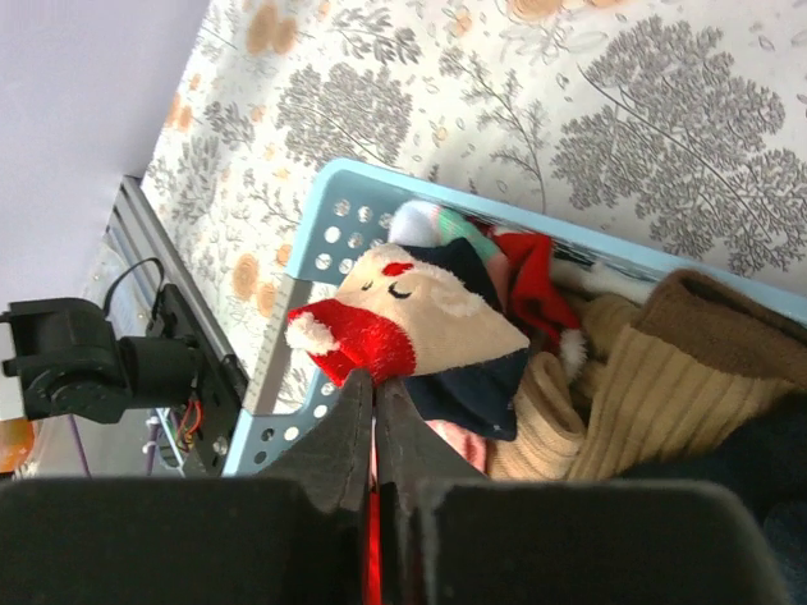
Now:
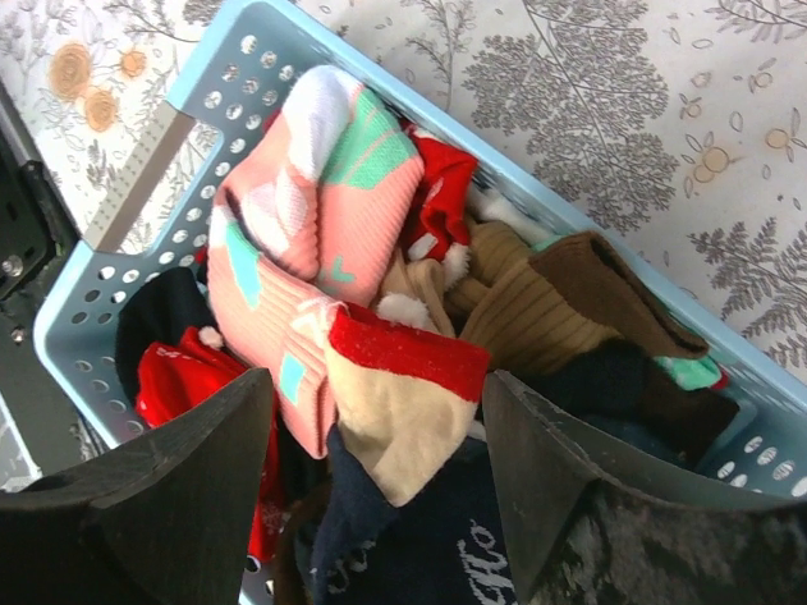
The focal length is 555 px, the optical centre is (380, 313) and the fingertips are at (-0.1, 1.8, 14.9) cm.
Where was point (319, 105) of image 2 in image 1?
[402, 236]
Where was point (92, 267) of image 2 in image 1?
[254, 431]
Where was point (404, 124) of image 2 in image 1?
[485, 228]
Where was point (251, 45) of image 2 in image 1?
[343, 207]
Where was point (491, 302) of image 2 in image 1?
[611, 382]
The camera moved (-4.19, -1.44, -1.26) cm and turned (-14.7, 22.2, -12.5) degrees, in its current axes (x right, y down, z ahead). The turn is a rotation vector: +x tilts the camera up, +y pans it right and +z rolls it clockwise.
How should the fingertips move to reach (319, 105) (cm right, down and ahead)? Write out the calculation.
Same point in image 1: (402, 236)
Lens distortion: small
With the camera's turn undone = (402, 236) rotated by (14.7, -22.2, 12.5) degrees = (209, 54)
Shift in x = 209 - 319 = -110 px
Pixels from centre = 209 - 380 = -171 px
Depth = (focal length · move right - pixels from centre · move ahead) / shift = (555 · (-4.19) - (-171) · (-1.26)) / (-110) = (-2325.45 - 215.46) / (-110) = -2540.91 / (-110) = 23.1 cm
Right of the camera = (x - centre x) · depth / focal length = (319 - 380) · 23.1 / 555 = -2.5 cm
Down from the camera = (y - centre y) · depth / focal length = (105 - 313) · 23.1 / 555 = -8.7 cm
Offset = (right, down, depth) - fingertips = (-2.5, -8.7, 23.1) - (-0.1, 1.8, 14.9) = (-2.4, -10.5, 8.2) cm
Between the fingers? no
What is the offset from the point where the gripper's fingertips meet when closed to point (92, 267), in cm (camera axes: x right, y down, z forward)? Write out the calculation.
Same point in image 1: (254, 431)
Lens distortion: small
With the camera's turn undone = (254, 431) rotated by (14.7, -22.2, 12.5) degrees = (-15, 233)
Shift in x = -15 - 92 = -107 px
Pixels from centre = -15 - 380 = -395 px
Depth = (focal length · move right - pixels from centre · move ahead) / shift = (555 · (-4.19) - (-395) · (-1.26)) / (-107) = (-2325.45 - 497.7) / (-107) = -2823.15 / (-107) = 26.4 cm
Right of the camera = (x - centre x) · depth / focal length = (92 - 380) · 26.4 / 555 = -13.7 cm
Down from the camera = (y - centre y) · depth / focal length = (267 - 313) · 26.4 / 555 = -2.2 cm
Offset = (right, down, depth) - fingertips = (-13.7, -2.2, 26.4) - (-0.1, 1.8, 14.9) = (-13.6, -4.0, 11.5) cm
Between the fingers? no
